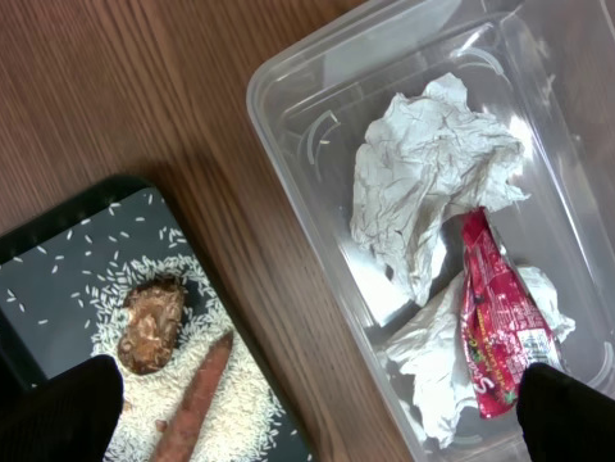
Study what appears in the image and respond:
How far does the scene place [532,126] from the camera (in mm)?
290

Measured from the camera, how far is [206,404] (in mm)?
301

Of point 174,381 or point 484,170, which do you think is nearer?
point 484,170

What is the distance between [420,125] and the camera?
0.27 meters

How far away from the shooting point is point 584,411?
71mm

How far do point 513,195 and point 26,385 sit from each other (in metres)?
0.38

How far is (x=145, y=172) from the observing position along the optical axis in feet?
0.98

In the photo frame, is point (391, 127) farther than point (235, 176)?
No

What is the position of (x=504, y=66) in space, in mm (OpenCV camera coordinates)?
(137, -115, 284)

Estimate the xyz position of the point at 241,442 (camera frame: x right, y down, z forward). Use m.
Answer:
(-0.050, 0.160, 0.317)

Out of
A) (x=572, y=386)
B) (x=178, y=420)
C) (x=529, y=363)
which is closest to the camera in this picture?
(x=572, y=386)

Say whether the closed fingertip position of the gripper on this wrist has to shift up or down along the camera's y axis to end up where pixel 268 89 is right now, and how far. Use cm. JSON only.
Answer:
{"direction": "up", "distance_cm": 10.0}

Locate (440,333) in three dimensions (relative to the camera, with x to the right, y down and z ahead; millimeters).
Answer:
(89, 68, 275)

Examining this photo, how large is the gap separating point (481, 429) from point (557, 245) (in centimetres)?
15.2

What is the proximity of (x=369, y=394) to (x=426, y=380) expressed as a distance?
5.4cm

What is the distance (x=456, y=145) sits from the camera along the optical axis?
0.28m

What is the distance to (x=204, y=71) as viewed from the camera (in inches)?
11.38

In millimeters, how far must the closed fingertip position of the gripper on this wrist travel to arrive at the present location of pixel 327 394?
242

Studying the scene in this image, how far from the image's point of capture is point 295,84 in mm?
221

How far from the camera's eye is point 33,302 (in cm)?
30.6

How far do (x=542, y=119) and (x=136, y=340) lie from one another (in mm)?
323

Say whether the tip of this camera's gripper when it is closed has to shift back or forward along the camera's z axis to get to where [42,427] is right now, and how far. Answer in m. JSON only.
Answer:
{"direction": "back", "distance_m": 0.024}

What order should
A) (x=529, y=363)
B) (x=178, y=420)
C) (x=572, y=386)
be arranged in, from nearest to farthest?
(x=572, y=386), (x=529, y=363), (x=178, y=420)

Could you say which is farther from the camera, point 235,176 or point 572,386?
point 235,176

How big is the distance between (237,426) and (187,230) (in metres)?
0.15

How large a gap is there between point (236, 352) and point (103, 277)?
11.0 cm

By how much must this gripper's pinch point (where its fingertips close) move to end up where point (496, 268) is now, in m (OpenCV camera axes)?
(0.119, -0.010, 0.167)
